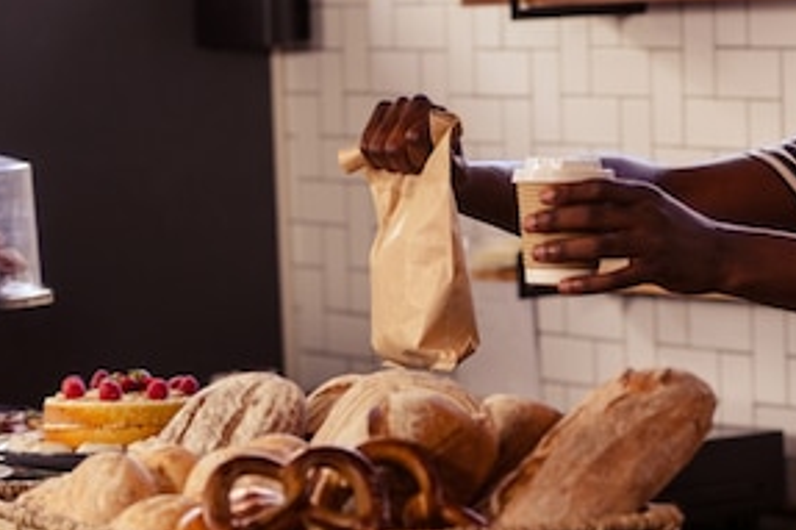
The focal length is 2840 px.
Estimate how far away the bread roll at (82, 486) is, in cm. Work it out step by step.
Opposite edges: (39, 513), (138, 459)
Real size ~ 10.5 cm
Apparent size = sqrt((138 - 39)**2 + (513 - 459)**2) = 113 px
Distance = focal length * real size / apparent size = 2840 * 10.5 / 113 = 263.9 cm
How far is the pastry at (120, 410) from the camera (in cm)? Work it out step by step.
Opposite edges: (43, 404), (199, 388)
Real size ~ 20.4 cm
Apparent size = sqrt((199 - 43)**2 + (404 - 388)**2) = 157 px
Distance = focal length * real size / apparent size = 2840 * 20.4 / 157 = 369.0 cm
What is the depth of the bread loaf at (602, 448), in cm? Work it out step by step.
Opposite edges: (524, 528), (684, 370)
Real size ~ 20.2 cm
Apparent size = sqrt((684 - 524)**2 + (528 - 370)**2) = 225 px
Distance = focal length * real size / apparent size = 2840 * 20.2 / 225 = 255.0 cm
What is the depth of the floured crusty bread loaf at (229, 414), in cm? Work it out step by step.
Opposite edges: (154, 438), (306, 405)
Real size ~ 16.1 cm
Apparent size = sqrt((306 - 154)**2 + (438 - 405)**2) = 156 px
Distance = focal length * real size / apparent size = 2840 * 16.1 / 156 = 293.1 cm
